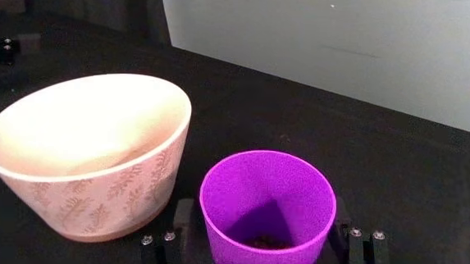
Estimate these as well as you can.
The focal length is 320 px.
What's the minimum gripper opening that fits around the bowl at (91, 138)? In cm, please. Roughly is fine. 13 centimetres
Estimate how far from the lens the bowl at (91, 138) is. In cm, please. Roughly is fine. 28 centimetres
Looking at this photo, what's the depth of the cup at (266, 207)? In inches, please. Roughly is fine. 6 inches
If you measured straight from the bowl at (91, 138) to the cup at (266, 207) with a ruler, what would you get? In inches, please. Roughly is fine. 7 inches
